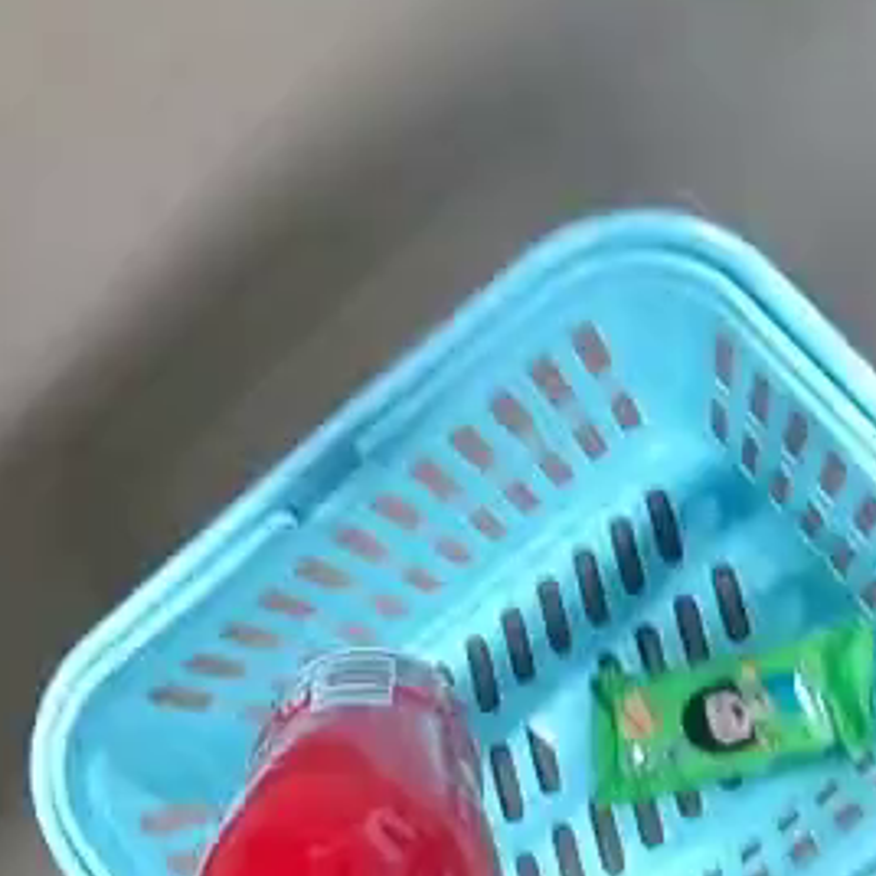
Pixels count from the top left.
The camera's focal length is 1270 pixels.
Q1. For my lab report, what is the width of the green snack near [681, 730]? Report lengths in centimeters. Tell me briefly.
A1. 5cm wide.

